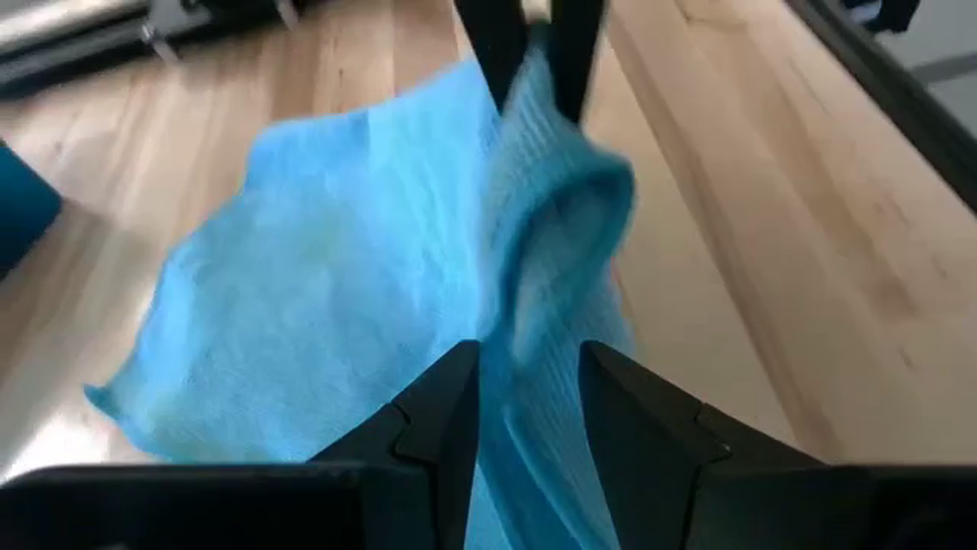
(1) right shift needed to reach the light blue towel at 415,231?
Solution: nope
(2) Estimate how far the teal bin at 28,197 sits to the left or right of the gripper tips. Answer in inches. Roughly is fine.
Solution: 12 inches to the left, roughly.
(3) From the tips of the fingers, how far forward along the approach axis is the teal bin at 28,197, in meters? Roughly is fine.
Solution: 0.21 meters forward.
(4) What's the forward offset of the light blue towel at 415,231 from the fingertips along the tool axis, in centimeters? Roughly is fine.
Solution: 13 centimeters more.
